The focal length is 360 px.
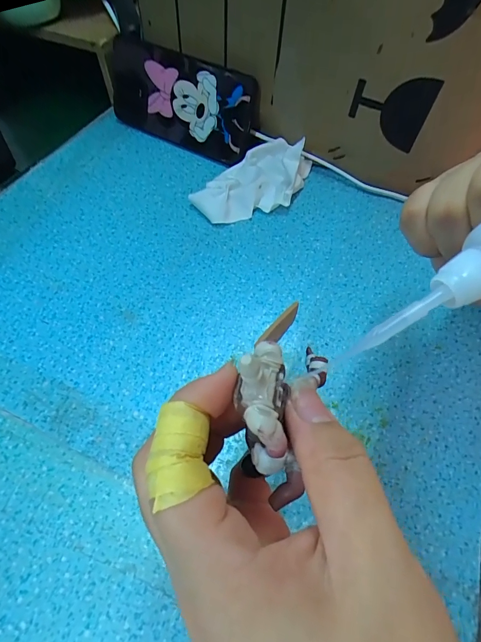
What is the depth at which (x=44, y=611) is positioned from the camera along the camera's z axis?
0.17 metres

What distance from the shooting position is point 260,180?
1.036 feet

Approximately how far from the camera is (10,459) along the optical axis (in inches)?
8.19

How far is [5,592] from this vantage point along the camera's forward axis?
0.18m

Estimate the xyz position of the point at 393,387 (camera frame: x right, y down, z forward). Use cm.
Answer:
(10.2, 4.5, 23.9)

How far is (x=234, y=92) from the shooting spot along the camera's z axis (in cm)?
30.9

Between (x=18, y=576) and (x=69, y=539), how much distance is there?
0.03 meters

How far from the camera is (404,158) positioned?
0.979 ft

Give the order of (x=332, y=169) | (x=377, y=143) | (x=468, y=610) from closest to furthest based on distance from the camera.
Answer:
1. (x=468, y=610)
2. (x=377, y=143)
3. (x=332, y=169)

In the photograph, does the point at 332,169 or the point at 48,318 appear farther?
the point at 332,169

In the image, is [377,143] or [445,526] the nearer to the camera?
[445,526]

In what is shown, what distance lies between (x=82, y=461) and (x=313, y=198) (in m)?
0.28

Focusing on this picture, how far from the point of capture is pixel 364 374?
242mm

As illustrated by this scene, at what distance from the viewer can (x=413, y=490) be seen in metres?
0.21

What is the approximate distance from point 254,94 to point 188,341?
228mm

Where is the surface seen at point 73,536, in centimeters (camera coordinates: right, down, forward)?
(-8.9, 11.5, 19.0)

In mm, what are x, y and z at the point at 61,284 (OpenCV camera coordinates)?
(-137, -28, 273)

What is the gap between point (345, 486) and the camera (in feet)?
0.34

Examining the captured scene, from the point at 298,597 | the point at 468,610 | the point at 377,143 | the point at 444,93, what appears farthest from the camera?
the point at 377,143

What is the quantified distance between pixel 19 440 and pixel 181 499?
0.549 ft

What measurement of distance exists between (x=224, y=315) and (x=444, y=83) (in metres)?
0.22

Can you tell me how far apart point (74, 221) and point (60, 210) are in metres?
0.02

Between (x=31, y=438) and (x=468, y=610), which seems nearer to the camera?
(x=468, y=610)
